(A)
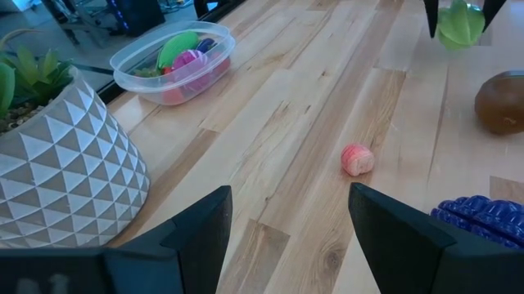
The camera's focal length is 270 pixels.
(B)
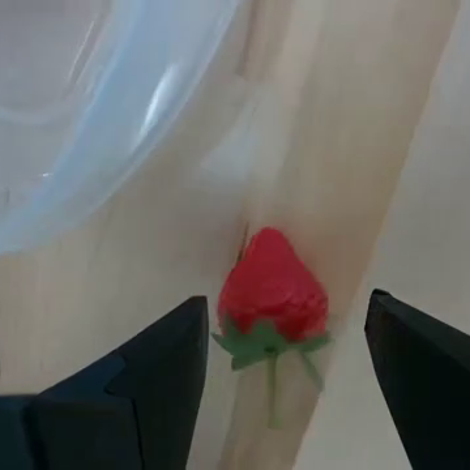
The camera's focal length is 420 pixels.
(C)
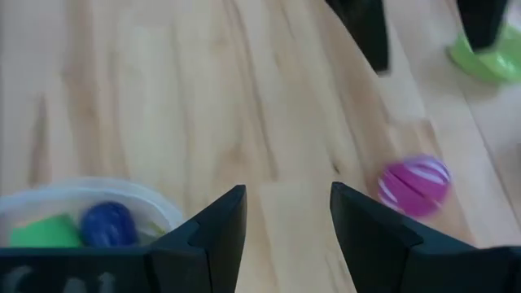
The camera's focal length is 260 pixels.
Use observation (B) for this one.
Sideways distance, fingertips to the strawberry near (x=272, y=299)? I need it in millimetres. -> left by 3 mm
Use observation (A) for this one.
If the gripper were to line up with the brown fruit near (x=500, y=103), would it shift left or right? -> right
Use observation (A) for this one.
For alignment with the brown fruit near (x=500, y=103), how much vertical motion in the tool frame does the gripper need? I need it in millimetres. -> up by 16 mm
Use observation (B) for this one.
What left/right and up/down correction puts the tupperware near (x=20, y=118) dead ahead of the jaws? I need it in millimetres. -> left by 78 mm and up by 46 mm
